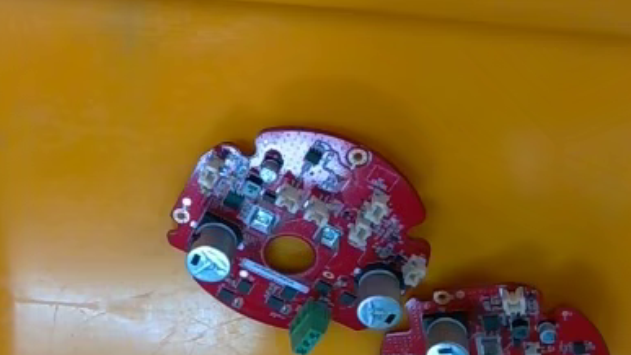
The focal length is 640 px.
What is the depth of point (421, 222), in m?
0.23
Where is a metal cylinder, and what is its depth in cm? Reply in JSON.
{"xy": [212, 251], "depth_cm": 22.1}
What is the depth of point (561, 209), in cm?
24.0
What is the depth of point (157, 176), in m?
0.24
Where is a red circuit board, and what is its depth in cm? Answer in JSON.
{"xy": [323, 192], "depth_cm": 22.4}
